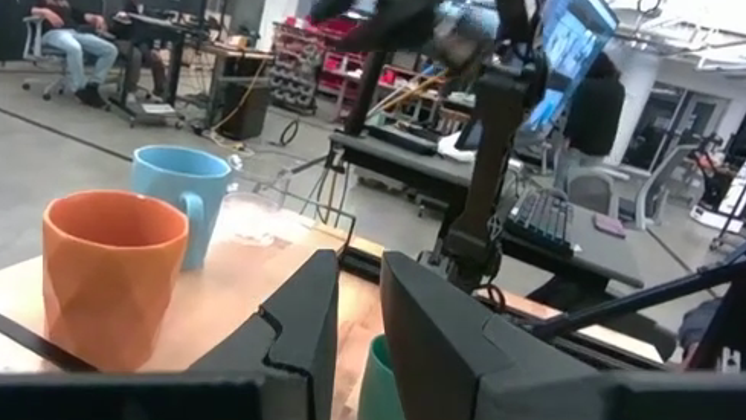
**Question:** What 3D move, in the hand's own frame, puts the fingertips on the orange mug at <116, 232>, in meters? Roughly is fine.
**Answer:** 0.15 to the left, then 0.09 down, then 0.21 forward

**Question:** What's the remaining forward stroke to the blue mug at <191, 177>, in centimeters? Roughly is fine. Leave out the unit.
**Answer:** 30

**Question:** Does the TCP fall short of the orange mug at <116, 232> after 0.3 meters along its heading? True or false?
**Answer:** False.

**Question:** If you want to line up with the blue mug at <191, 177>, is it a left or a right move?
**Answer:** left

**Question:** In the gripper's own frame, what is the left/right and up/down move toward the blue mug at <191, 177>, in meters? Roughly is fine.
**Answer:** 0.12 to the left, then 0.08 down

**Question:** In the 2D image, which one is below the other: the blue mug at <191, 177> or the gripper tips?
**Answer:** The gripper tips.

